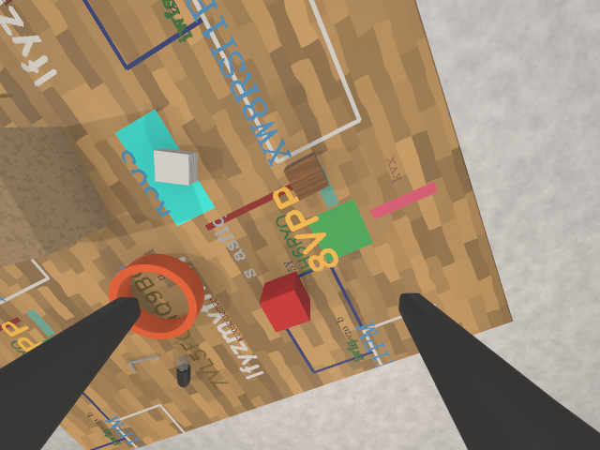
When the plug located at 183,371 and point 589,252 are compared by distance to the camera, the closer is the plug located at 183,371.
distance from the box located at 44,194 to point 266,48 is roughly 218mm
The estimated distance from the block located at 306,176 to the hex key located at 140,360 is 314mm.
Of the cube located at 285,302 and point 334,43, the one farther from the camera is the cube located at 285,302.
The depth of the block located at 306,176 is 243mm.
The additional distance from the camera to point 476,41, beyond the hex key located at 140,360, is 509mm.
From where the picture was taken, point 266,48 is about 237mm away.
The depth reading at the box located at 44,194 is 230mm.
